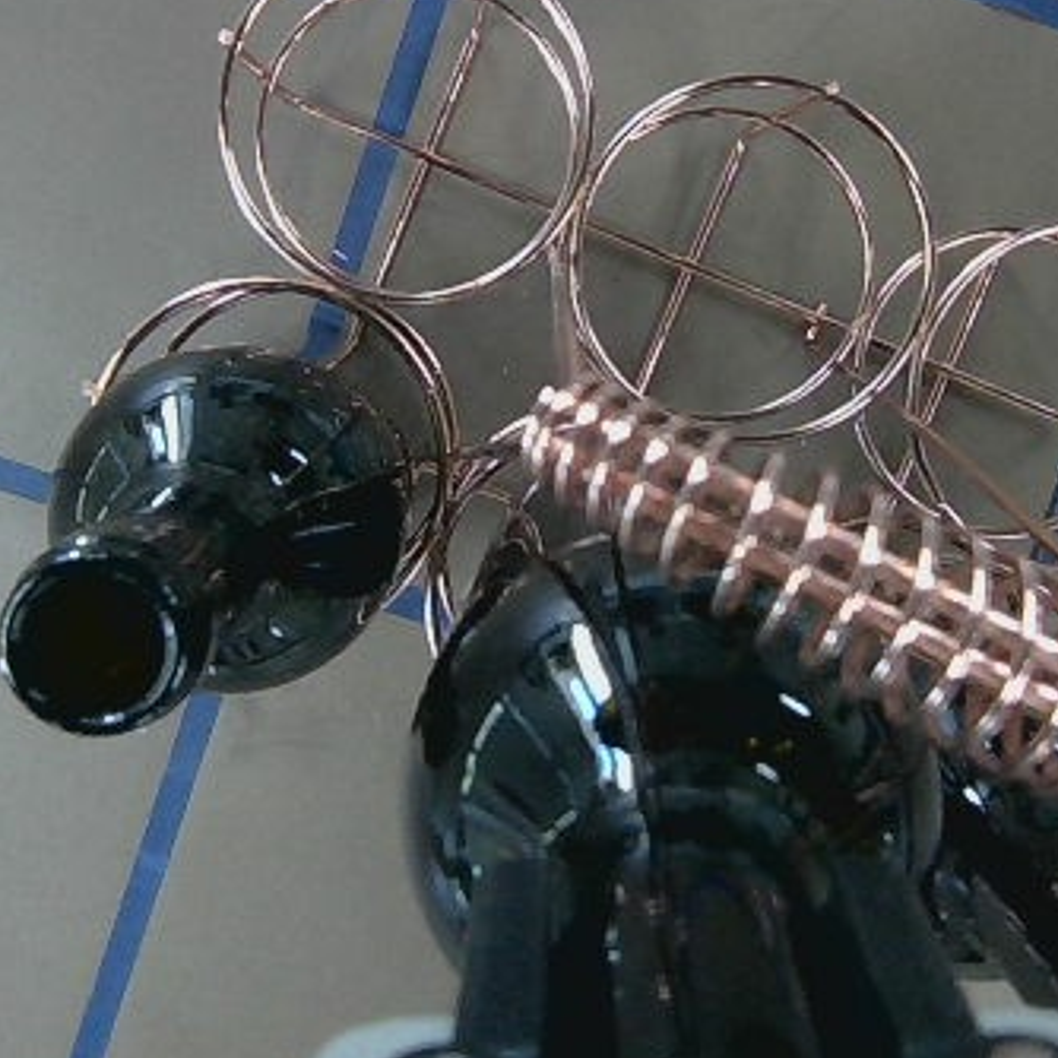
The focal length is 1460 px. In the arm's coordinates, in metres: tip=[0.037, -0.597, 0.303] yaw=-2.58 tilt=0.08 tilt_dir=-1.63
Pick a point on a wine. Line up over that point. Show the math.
Wine: at (571, 723)
Where the gripper would land: (691, 949)
Offset right in the picture ~ -0.012 m
Offset up in the picture ~ 0.018 m
Picture right, in the arm's axes = (cos(yaw), sin(yaw)) = (cos(-2.58), sin(-2.58)) = (-0.846, -0.533)
Picture up, in the arm's axes = (-sin(yaw), cos(yaw)) = (0.533, -0.846)
Move = offset right * picture right + offset up * picture up = -0.012 * (-0.846, -0.533) + 0.018 * (0.533, -0.846) = (0.020, -0.009) m
New position = tip + move = (0.037, -0.597) + (0.020, -0.009) = (0.057, -0.606) m
Length of the move = sqrt(0.020**2 + (-0.009)**2) = 0.022 m
Lined up before moving (within 0.02 m)? 0.022 >= 0.02, so no
